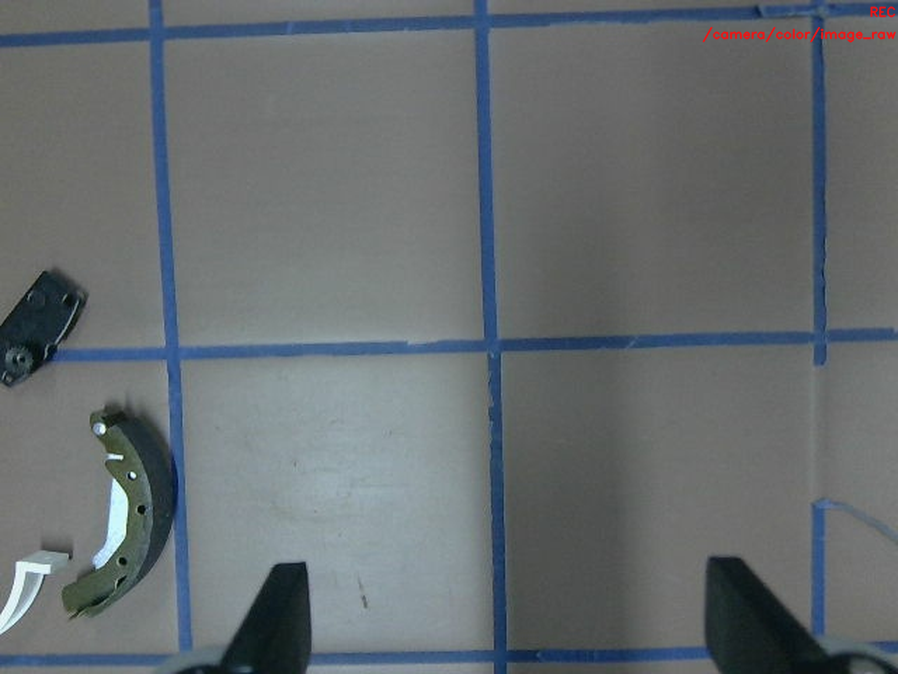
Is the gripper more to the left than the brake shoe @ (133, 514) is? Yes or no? no
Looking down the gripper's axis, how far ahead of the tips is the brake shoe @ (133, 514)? 11.8 inches
